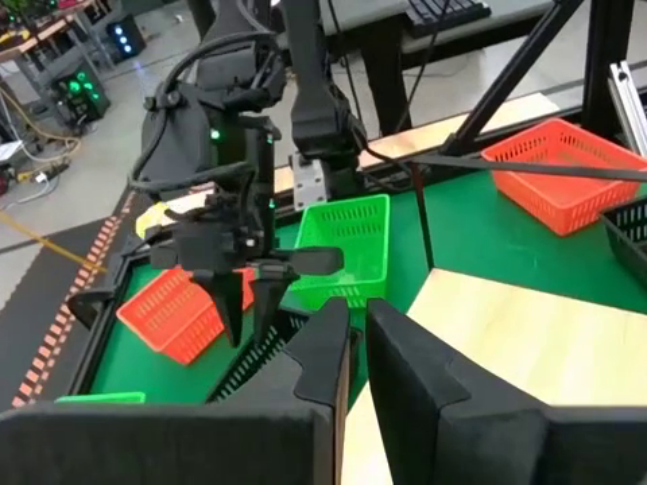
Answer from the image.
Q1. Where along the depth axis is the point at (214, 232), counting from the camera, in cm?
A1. approx. 34.0 cm

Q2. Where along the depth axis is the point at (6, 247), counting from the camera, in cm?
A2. approx. 276.2 cm

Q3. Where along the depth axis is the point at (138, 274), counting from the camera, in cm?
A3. approx. 67.6 cm

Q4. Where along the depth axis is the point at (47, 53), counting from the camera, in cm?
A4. approx. 403.6 cm

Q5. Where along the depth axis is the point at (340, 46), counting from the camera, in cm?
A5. approx. 91.8 cm

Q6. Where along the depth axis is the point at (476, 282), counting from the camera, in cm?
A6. approx. 43.5 cm

